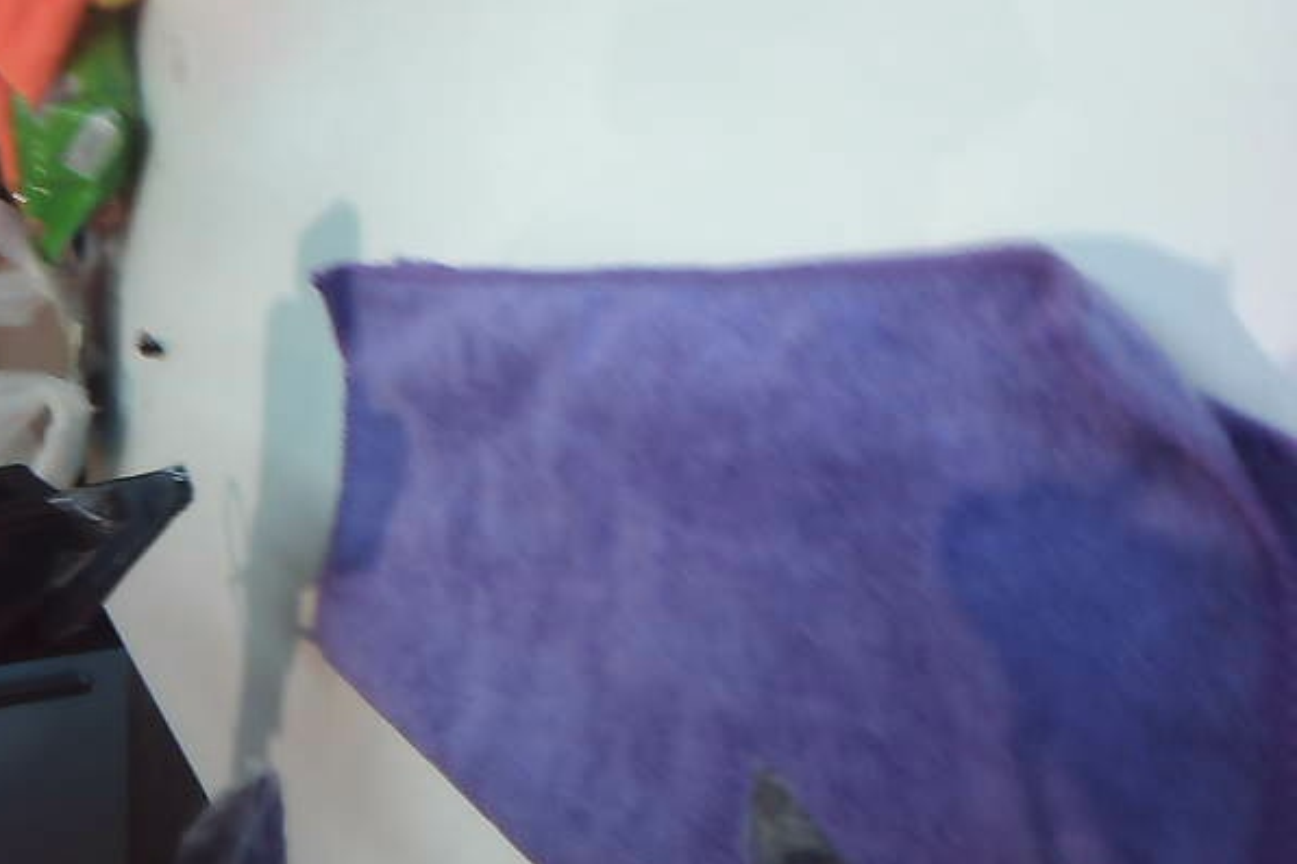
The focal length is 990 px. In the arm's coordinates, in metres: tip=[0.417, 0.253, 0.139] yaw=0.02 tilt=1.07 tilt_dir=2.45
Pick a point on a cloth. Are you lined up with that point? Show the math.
Cloth: at (775, 571)
Going straight down, the gripper lands at: (1057, 672)
Gap right in the picture: about -0.057 m
Gap up in the picture: about 0.008 m
Picture right, in the arm's axes = (cos(yaw), sin(yaw)) = (cos(0.02), sin(0.02)) = (1.000, 0.020)
Picture up, in the arm's axes = (-sin(yaw), cos(yaw)) = (-0.020, 1.000)
Move = gap right * picture right + gap up * picture up = -0.057 * (1.000, 0.020) + 0.008 * (-0.020, 1.000) = (-0.057, 0.007) m
Goal = tip + move = (0.417, 0.253) + (-0.057, 0.007) = (0.360, 0.260) m
Distance to move = sqrt((-0.057)^2 + 0.007^2) = 0.057 m
Lined up (within 0.02 m)? 0.057 >= 0.02, so no
